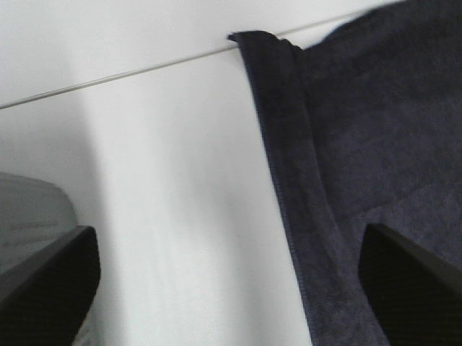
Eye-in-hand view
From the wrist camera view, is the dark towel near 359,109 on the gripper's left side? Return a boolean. False
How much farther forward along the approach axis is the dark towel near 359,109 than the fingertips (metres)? About 0.275 metres
